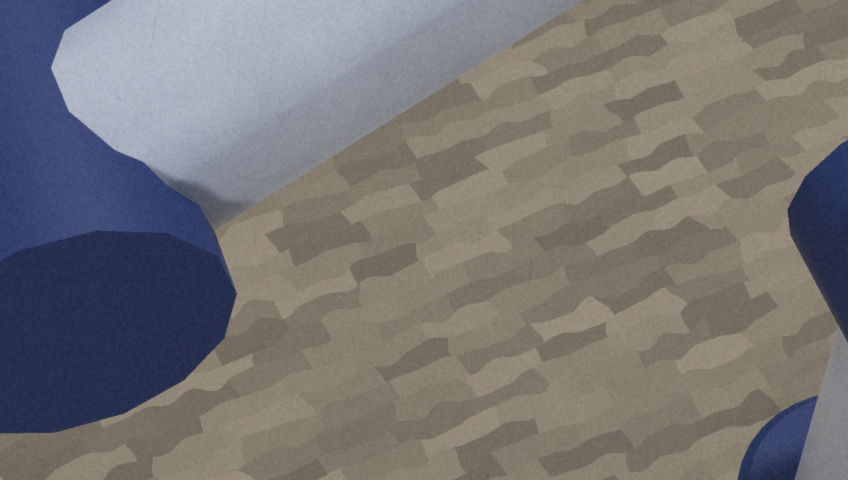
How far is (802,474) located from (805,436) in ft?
0.119

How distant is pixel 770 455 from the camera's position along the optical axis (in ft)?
2.985

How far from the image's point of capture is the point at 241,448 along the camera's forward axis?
0.949 m

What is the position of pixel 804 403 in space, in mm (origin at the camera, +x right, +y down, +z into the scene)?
(150, 65, 925)

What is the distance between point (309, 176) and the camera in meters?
1.030

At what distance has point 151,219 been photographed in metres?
0.515

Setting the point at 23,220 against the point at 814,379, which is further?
the point at 814,379

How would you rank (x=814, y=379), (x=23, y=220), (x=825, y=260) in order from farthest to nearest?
(x=814, y=379) → (x=825, y=260) → (x=23, y=220)

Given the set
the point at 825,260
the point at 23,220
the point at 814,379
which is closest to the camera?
the point at 23,220

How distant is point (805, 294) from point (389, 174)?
0.188 m

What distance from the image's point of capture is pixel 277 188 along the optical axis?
54.7 centimetres

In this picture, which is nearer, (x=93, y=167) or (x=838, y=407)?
(x=93, y=167)

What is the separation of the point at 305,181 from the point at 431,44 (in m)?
0.506

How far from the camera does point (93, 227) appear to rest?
1.658ft

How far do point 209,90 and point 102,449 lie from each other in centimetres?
45.0

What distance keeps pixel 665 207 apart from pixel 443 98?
114 mm

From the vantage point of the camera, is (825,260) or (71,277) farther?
(825,260)

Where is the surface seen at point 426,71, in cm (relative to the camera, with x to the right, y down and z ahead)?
(0.1, -3.8, 53.1)

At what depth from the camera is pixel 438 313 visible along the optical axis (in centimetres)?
98.9

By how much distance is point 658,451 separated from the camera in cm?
95.1

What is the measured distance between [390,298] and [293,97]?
47.3cm

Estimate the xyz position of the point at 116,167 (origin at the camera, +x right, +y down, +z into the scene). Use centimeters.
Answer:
(-6.8, -1.6, 52.1)

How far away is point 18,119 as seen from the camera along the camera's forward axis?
522 millimetres
